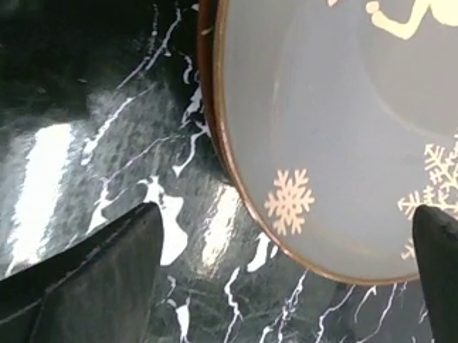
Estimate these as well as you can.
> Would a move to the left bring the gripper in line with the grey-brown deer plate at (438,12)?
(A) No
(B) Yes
A
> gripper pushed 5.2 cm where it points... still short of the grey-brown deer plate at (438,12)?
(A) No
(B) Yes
B
